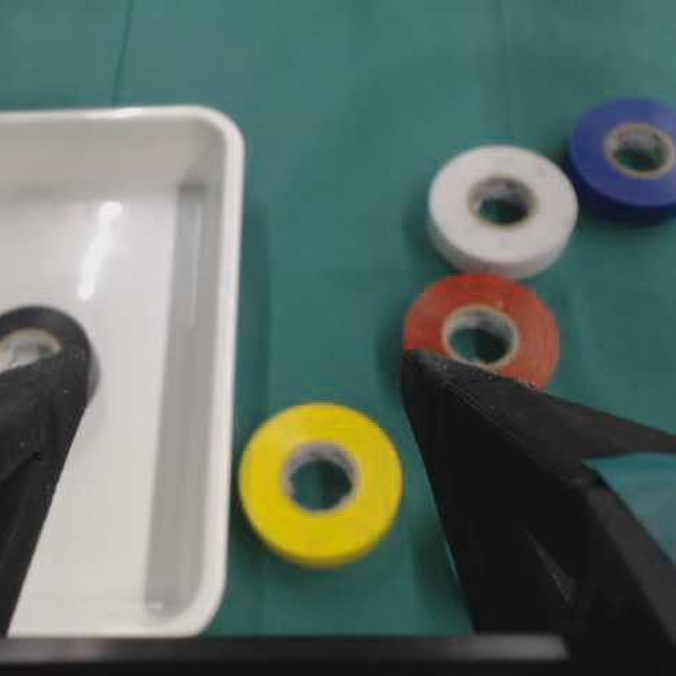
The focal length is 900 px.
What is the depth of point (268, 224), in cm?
50.5
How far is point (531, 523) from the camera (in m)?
0.111
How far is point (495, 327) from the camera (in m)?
0.449
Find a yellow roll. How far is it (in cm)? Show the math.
Location: (279, 509)
Edge pixels: (238, 485), (402, 485)
Size in the image = 402 − 238 = 164 px
Physical size ≈ 7.4 cm
Distance from the camera = focal length × physical size / size in the image = 900 × 7.4 / 164 = 40.6 cm
